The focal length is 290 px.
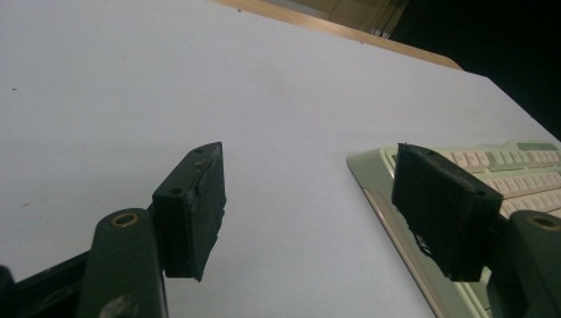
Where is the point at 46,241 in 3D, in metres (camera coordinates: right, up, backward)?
(-0.092, -0.032, -0.112)

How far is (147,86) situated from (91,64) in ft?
0.116

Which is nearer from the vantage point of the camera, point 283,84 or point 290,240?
point 290,240

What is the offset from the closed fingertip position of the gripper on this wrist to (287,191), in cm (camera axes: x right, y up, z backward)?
(-0.5, -1.8, -7.1)

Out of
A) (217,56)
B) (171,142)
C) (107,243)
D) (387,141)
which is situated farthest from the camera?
(387,141)

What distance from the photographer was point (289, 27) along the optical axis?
35.9cm

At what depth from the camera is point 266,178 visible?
18.2cm

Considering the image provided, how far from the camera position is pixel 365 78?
352 mm

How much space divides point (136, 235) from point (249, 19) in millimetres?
313

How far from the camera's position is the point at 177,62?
0.218m

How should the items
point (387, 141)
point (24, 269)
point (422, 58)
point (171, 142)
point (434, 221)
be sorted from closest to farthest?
1. point (434, 221)
2. point (24, 269)
3. point (171, 142)
4. point (387, 141)
5. point (422, 58)

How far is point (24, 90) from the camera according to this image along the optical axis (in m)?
0.150

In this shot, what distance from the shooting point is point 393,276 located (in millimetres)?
173

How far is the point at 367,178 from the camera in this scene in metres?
0.210

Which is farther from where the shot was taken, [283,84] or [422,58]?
[422,58]

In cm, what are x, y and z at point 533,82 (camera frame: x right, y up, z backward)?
(79.7, 24.0, -89.7)

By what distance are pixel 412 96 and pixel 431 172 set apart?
0.333 meters

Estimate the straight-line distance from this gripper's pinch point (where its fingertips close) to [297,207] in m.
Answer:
0.071

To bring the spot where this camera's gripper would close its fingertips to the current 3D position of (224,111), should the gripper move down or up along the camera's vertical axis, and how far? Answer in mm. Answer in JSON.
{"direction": "up", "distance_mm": 36}

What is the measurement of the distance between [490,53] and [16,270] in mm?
1355

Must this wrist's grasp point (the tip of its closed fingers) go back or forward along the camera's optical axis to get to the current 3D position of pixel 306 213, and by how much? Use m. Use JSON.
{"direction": "forward", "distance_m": 0.065}

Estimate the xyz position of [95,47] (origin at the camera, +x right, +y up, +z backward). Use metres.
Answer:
(-0.125, 0.076, -0.193)

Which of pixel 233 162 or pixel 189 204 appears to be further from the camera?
pixel 233 162

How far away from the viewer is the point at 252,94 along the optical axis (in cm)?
23.3

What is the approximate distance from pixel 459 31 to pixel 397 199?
1407 millimetres

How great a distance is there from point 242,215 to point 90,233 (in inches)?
2.76

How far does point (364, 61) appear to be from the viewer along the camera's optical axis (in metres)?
0.389
